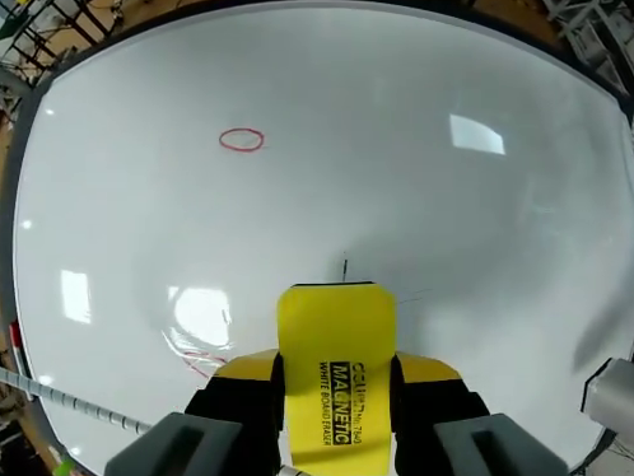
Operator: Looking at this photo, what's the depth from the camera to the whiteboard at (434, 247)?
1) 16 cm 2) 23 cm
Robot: 1
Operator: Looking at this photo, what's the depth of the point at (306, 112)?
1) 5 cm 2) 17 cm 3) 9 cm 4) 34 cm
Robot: 2
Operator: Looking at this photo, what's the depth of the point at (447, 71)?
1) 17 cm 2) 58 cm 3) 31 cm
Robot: 1
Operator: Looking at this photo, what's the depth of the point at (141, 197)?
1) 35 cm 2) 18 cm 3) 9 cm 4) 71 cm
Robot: 2
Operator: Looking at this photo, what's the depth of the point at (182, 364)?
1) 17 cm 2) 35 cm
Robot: 1
